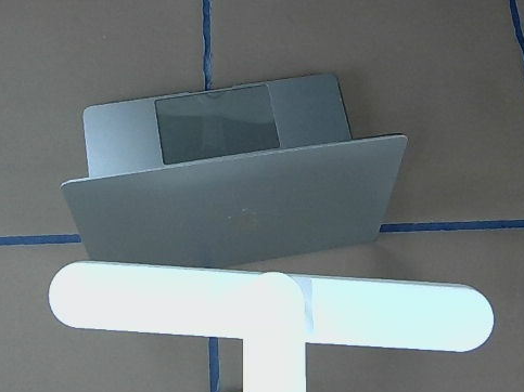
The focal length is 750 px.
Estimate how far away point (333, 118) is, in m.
0.888
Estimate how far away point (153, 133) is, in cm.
87.6
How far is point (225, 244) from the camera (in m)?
0.764
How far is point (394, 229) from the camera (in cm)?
84.5
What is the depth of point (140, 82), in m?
0.913
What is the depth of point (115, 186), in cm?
64.5
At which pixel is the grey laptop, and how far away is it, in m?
(259, 173), 0.664 m
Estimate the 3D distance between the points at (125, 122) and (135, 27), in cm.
13.8
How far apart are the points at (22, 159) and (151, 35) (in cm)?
22.0
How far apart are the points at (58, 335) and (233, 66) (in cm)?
37.3
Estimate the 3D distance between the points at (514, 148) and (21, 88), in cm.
59.5
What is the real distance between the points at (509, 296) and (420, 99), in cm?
25.5
